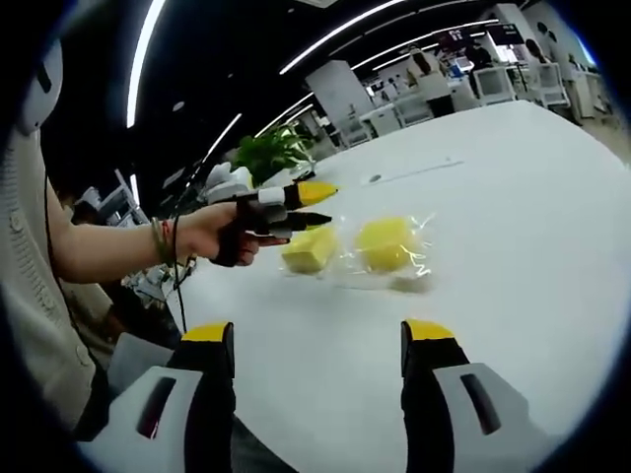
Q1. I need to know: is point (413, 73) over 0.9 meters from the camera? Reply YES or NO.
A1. YES

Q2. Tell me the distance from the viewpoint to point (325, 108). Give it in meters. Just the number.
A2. 4.817

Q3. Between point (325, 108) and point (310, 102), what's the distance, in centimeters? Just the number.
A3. 48.0

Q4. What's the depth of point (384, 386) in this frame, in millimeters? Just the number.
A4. 145

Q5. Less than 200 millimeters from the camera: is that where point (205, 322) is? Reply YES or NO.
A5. NO

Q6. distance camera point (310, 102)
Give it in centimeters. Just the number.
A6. 484.5

